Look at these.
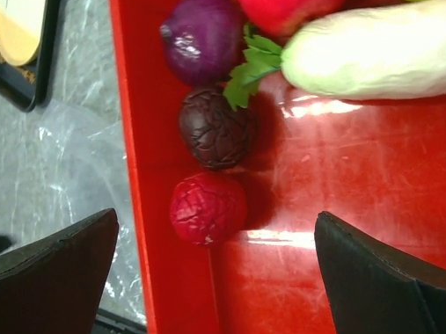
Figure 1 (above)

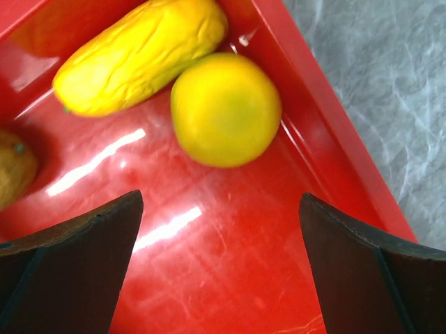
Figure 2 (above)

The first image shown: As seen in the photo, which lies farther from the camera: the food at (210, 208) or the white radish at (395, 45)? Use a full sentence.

Checking the food at (210, 208) against the white radish at (395, 45), the farther from the camera turns out to be the food.

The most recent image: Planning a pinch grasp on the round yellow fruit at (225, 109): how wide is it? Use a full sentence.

For the round yellow fruit at (225, 109), the width is 6.9 centimetres.

